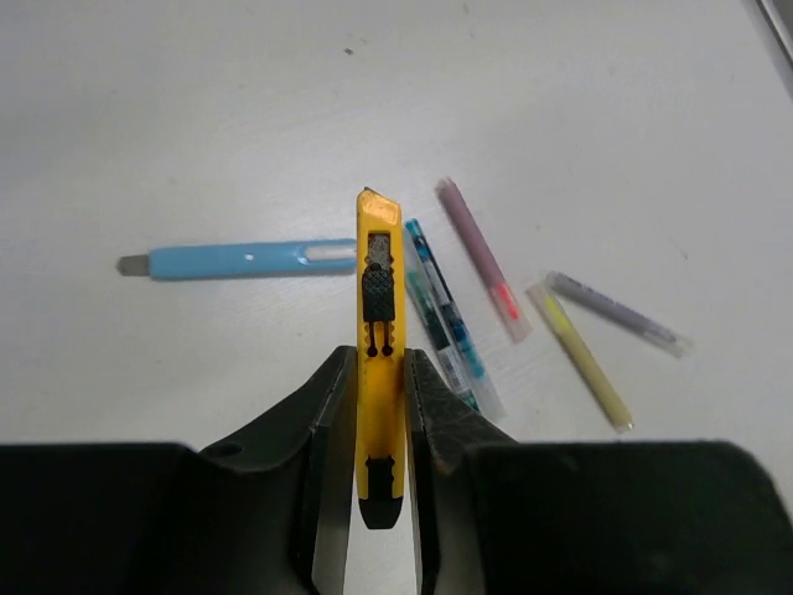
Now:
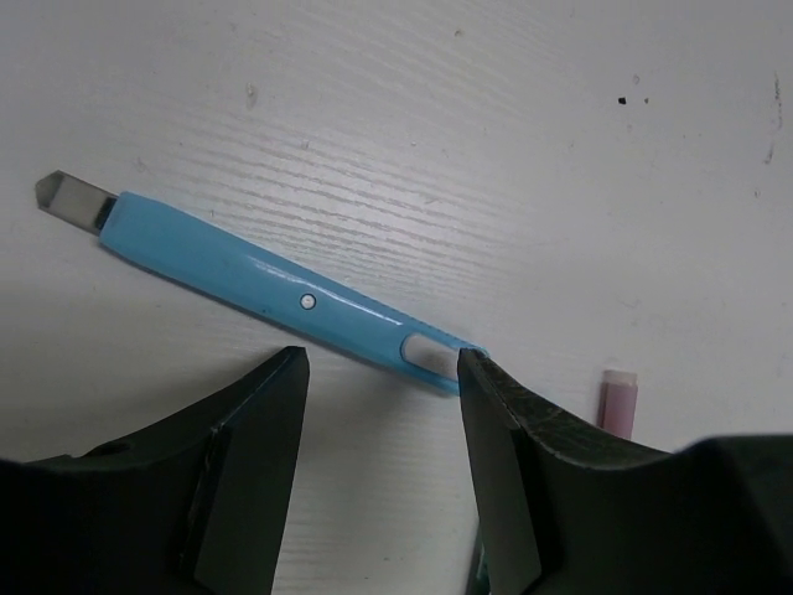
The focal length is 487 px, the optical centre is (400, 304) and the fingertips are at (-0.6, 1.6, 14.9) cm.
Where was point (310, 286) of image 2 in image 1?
[249, 250]
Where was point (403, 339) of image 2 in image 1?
[302, 251]
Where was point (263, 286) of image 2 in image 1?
[228, 260]
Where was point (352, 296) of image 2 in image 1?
[268, 245]
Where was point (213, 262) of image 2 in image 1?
[202, 260]
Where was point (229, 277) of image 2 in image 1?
[212, 263]
